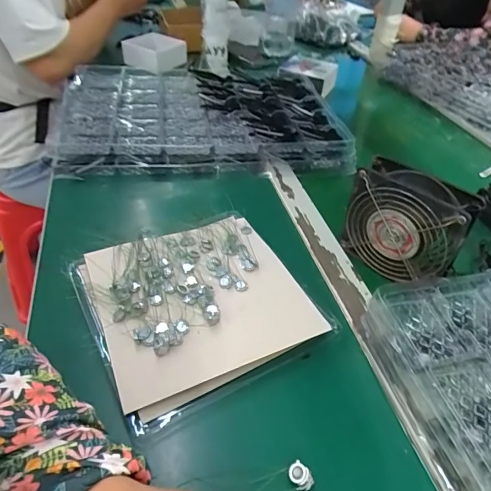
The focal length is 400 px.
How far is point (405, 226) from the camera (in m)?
0.404
